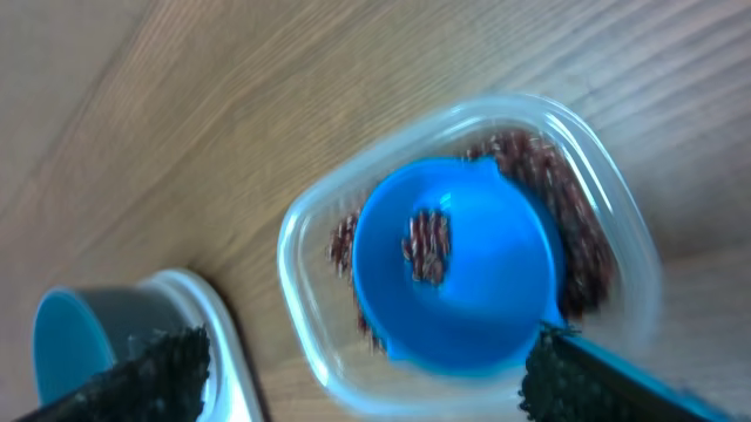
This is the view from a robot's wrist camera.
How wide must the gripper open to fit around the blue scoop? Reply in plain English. 9.1 centimeters, roughly.
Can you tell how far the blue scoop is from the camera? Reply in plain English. The camera is 18.2 centimeters from the blue scoop.
